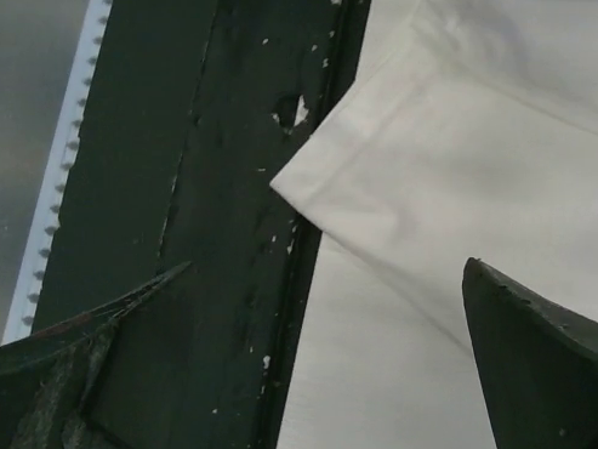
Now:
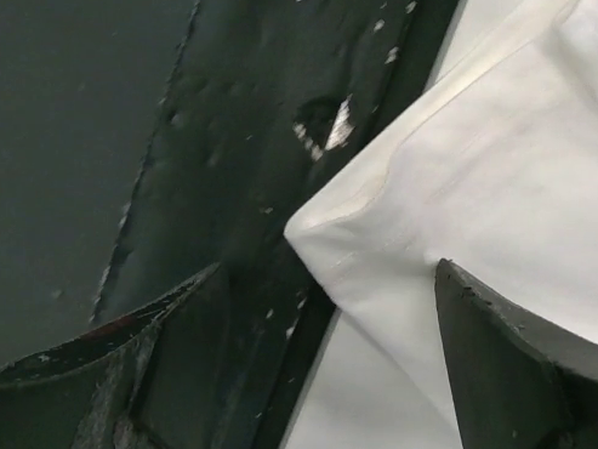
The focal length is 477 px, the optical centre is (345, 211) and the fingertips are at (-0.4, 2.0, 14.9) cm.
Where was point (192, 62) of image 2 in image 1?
[205, 88]
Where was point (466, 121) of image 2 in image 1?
[381, 93]
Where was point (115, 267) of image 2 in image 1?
[171, 218]
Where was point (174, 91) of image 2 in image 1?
[196, 105]
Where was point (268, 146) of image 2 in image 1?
[257, 130]
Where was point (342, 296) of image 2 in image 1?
[318, 218]
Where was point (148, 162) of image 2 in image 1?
[185, 149]
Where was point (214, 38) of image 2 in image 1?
[216, 72]
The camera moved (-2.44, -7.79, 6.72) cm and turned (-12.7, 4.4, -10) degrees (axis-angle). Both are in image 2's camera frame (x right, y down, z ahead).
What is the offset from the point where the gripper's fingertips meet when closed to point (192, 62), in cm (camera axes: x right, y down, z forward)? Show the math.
Match in image 1: (205, 88)
Lens distortion: small
Without the rotation = (205, 88) rotated by (12.7, -4.4, 10) degrees = (185, -68)
Parallax in y = -68 − 62 = -130 px
Pixels from centre = -68 − 211 = -279 px
Depth = (focal length × move down − pixels from centre × move ahead) ÷ parallax = (477 × (-7.79) − (-279) × 6.72) ÷ (-130) = (-3715.83 − (-1874.88)) ÷ (-130) = -1840.95 ÷ (-130) = 14.2 cm
Right of the camera = (x − centre x) × depth ÷ focal length = (192 − 345) × 14.2 ÷ 477 = -4.6 cm
Down from the camera = (y − centre y) × depth ÷ focal length = (62 − 211) × 14.2 ÷ 477 = -4.4 cm
From the fingertips = (right, down, depth) − fingertips = (-4.6, -4.4, 14.2) − (-0.4, 2.0, 14.9) = (-4.2, -6.4, -0.7) cm
Between the fingers? no
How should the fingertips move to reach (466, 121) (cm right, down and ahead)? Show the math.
Match in image 1: (381, 93)
Lens distortion: small
Without the rotation = (381, 93) rotated by (12.7, -4.4, 10) degrees = (377, -21)
Parallax in y = -21 − 121 = -142 px
Pixels from centre = -21 − 211 = -232 px
Depth = (focal length × move down − pixels from centre × move ahead) ÷ parallax = (477 × (-7.79) − (-232) × 6.72) ÷ (-142) = (-3715.83 − (-1559.04)) ÷ (-142) = -2156.79 ÷ (-142) = 15.2 cm
Right of the camera = (x − centre x) × depth ÷ focal length = (466 − 345) × 15.2 ÷ 477 = 3.9 cm
Down from the camera = (y − centre y) × depth ÷ focal length = (121 − 211) × 15.2 ÷ 477 = -2.9 cm
From the fingertips = (right, down, depth) − fingertips = (3.9, -2.9, 15.2) − (-0.4, 2.0, 14.9) = (4.3, -4.9, 0.3) cm
Between the fingers? no
